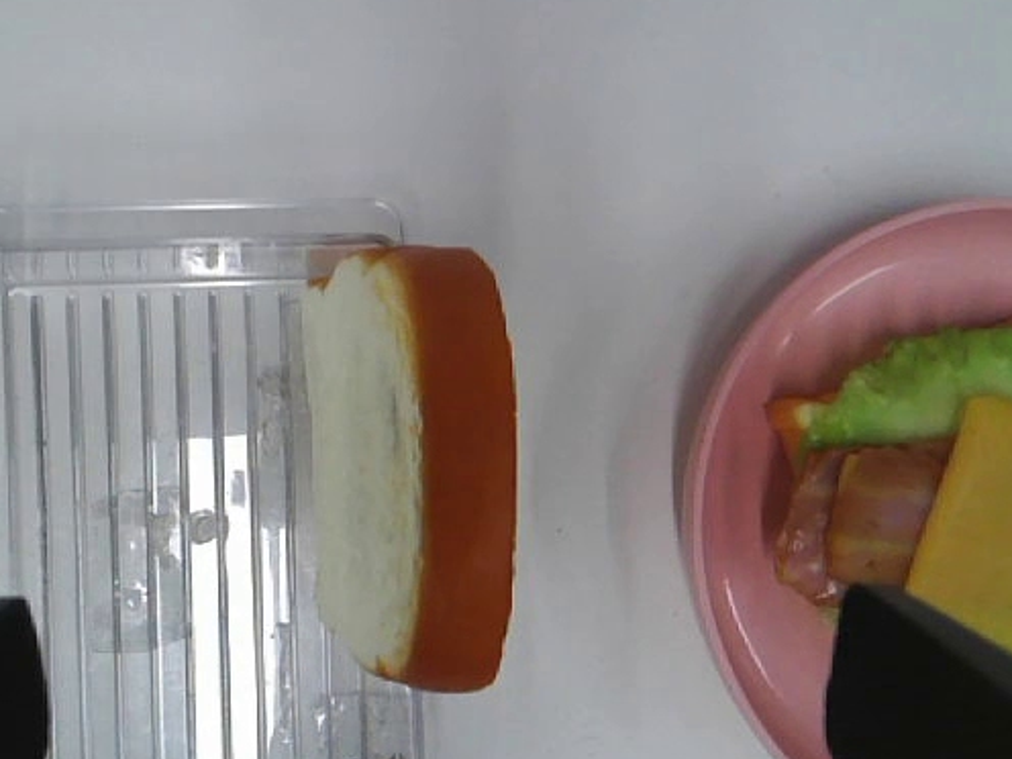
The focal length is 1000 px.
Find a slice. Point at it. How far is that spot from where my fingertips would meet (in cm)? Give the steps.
Where the fingertips would meet: pixel (436, 662), depth: about 12.1 cm
Slice: pixel (407, 341), depth: about 20.4 cm
Forward = object depth - fingertip depth = 20.4 - 12.1 = 8.3 cm
Right of the fingertips: about -0.6 cm
Down from the fingertips: about -4.3 cm
Distance = sqrt(forward^2 + right^2 + down^2) = sqrt(8.3^2 + (-0.6)^2 + (-4.3)^2) = 9.4 cm
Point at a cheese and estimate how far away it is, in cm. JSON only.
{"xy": [1004, 553], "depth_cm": 30.9}
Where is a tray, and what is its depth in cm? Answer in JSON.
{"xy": [111, 366], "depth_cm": 32.3}
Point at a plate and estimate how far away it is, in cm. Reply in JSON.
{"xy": [968, 260], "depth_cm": 33.5}
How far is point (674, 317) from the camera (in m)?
0.339
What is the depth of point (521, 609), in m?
0.334
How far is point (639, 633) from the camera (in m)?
0.337
